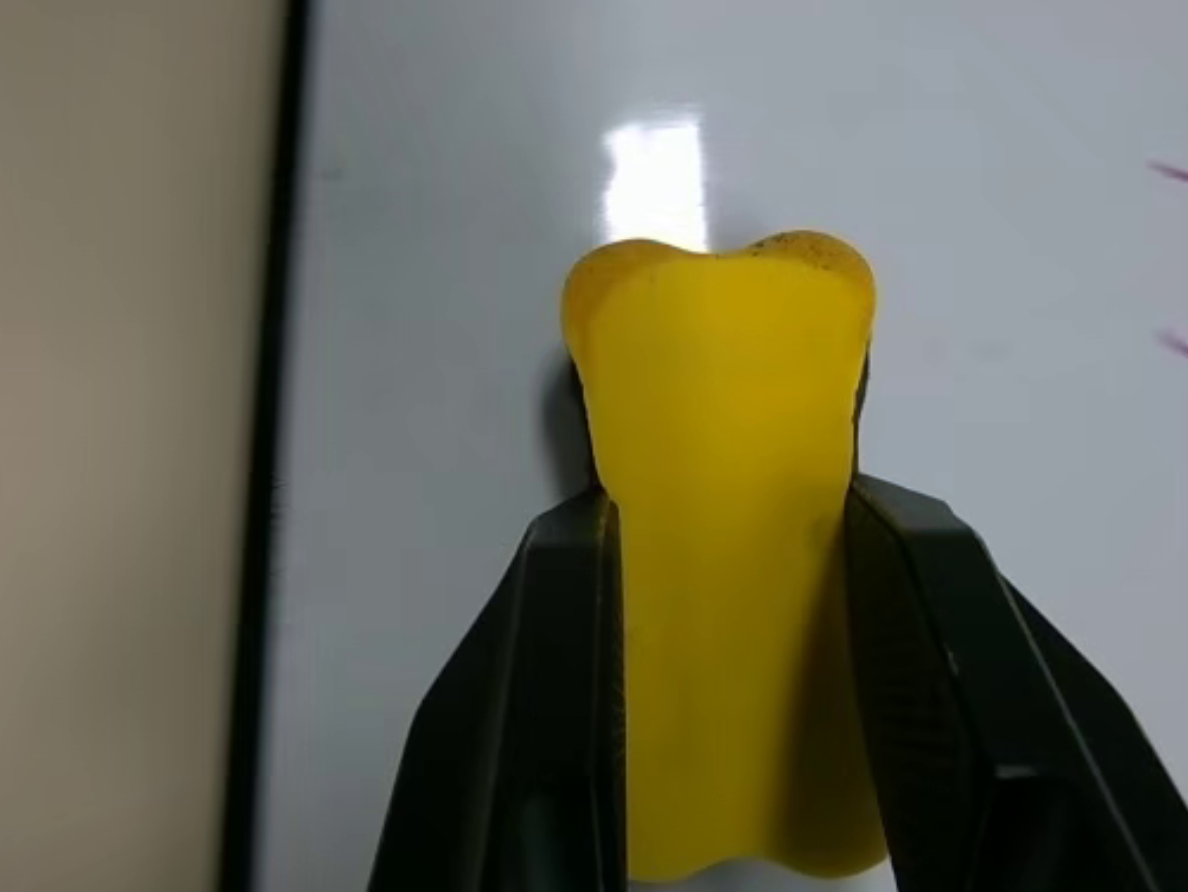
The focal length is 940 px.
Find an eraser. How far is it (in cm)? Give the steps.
Position in the image: (726, 527)
Endpoints: (717, 254), (730, 858)
Size in pixels = √((730 − 717)² + (858 − 254)²) = 604 px
True size ≈ 6.1 cm
Depth = focal length × true size ÷ size in pixels = 940 × 6.1 ÷ 604 = 9.5 cm
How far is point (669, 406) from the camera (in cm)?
9.6
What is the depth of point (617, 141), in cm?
12.9
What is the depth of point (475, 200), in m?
0.123
